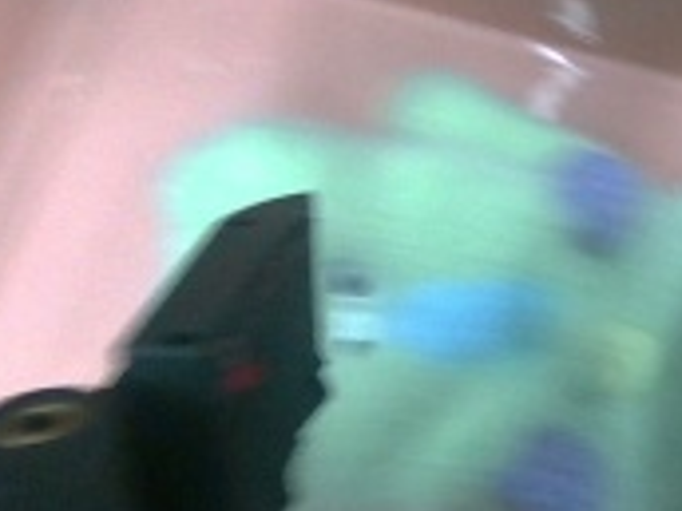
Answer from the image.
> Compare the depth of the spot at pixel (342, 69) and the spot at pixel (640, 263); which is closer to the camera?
The spot at pixel (640, 263)
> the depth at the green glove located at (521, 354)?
14.2 centimetres
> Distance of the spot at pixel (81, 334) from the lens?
22.9 centimetres
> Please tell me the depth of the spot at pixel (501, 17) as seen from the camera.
18.6 centimetres
